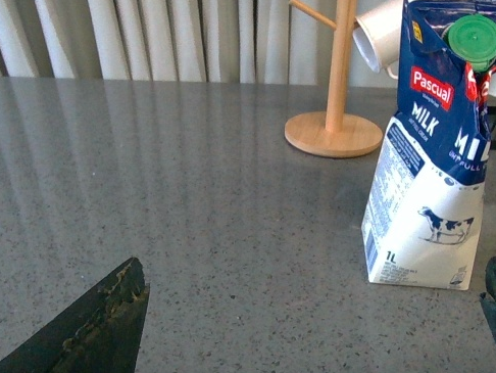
(1) With respect to the green cap at <474, 38>, is the wooden mug tree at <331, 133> on the right or the left as seen in the photo?
Solution: left
(2) Determine whether a 0.18m forward translation of the gripper leaves the fingertips short of the point level with the wooden mug tree. Write 1 for yes and 0 for no.
Solution: 1
(3) For the wooden mug tree to reach the green cap at <474, 38>, which depth direction relative to the camera is needed: farther or closer?
Solution: closer
(4) Image-space vertical direction needed to move the green cap at <474, 38> onto the wooden mug tree: up or down?
Solution: down
